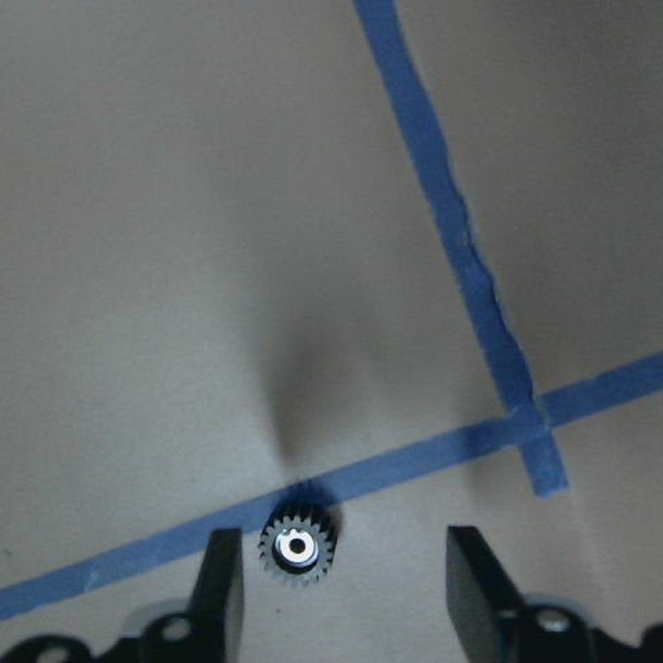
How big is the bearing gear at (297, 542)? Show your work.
Actual size ≈ 2.3 cm
Edges: (291, 582), (304, 503)
Size in pixels = sqrt((304 - 291)^2 + (582 - 503)^2) = 80 px
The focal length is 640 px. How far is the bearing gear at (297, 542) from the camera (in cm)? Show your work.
Depth = focal length * actual size / size in pixels = 640 * 2.3 / 80 = 18.4 cm
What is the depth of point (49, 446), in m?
0.198
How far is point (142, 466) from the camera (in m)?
0.194
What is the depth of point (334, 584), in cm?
19.2
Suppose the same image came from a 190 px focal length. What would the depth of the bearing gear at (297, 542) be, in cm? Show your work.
Depth = focal length * actual size / size in pixels = 190 * 2.3 / 80 = 5.5 cm
